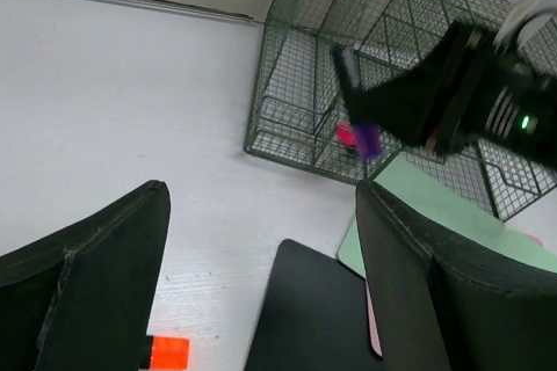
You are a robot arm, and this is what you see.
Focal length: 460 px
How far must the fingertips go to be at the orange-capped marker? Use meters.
0.306

